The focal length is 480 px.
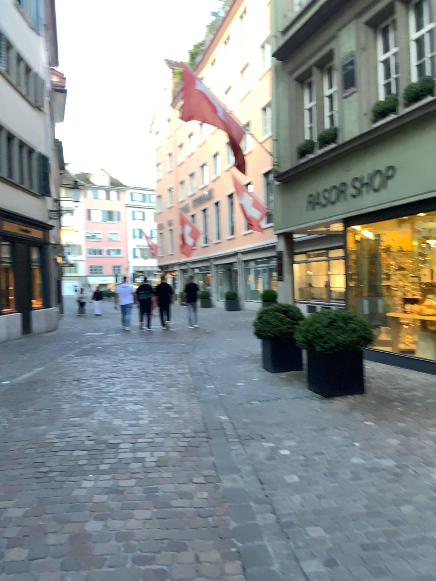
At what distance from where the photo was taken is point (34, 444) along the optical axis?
3900 mm

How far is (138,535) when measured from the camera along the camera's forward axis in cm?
253

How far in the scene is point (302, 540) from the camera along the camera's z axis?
2500mm

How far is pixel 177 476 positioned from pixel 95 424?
138cm

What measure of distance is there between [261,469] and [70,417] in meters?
2.06

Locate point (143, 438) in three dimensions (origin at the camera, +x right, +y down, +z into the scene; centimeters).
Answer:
(-62, 129, 406)

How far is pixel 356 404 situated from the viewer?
500cm

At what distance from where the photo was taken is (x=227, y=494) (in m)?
3.04

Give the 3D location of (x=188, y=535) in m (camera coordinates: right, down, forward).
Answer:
(-0.15, 1.32, 2.54)

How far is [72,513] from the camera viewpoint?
9.04 ft

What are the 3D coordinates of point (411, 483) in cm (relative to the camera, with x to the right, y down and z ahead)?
(125, 128, 312)

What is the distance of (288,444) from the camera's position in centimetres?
391

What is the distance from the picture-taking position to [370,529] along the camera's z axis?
2576 mm

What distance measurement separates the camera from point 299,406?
493 centimetres
